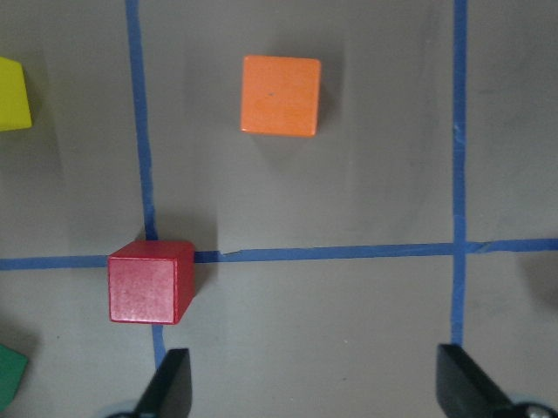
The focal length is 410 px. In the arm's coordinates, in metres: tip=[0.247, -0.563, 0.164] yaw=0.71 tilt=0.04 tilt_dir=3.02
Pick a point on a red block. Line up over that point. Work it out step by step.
Red block: pixel (151, 281)
Spot straight below the gripper: (301, 263)
Offset right in the picture ≈ -0.105 m
Offset up in the picture ≈ -0.001 m
Picture right, in the arm's axes = (cos(yaw), sin(yaw)) = (cos(0.71), sin(0.71)) = (0.758, 0.652)
Picture up, in the arm's axes = (-sin(yaw), cos(yaw)) = (-0.652, 0.758)
Move = offset right · picture right + offset up · picture up = -0.105 · (0.758, 0.652) + (-0.001) · (-0.652, 0.758) = (-0.079, -0.069) m
New position = tip + move = (0.247, -0.563) + (-0.079, -0.069) = (0.168, -0.632) m
Length of the move = √((-0.079)² + (-0.069)²) = 0.105 m
Lined up to begin with (within 0.02 m)? 0.105 ≥ 0.02, so no
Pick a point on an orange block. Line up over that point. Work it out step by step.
Orange block: pixel (282, 95)
Spot straight below the gripper: (301, 263)
Offset right in the picture ≈ -0.011 m
Offset up in the picture ≈ 0.122 m
Picture right, in the arm's axes = (cos(yaw), sin(yaw)) = (cos(0.71), sin(0.71)) = (0.758, 0.652)
Picture up, in the arm's axes = (-sin(yaw), cos(yaw)) = (-0.652, 0.758)
Move = offset right · picture right + offset up · picture up = -0.011 · (0.758, 0.652) + 0.122 · (-0.652, 0.758) = (-0.088, 0.085) m
New position = tip + move = (0.247, -0.563) + (-0.088, 0.085) = (0.159, -0.478) m
Length of the move = √((-0.088)² + 0.085²) = 0.122 m
Lined up to begin with (within 0.02 m)? 0.122 ≥ 0.02, so no
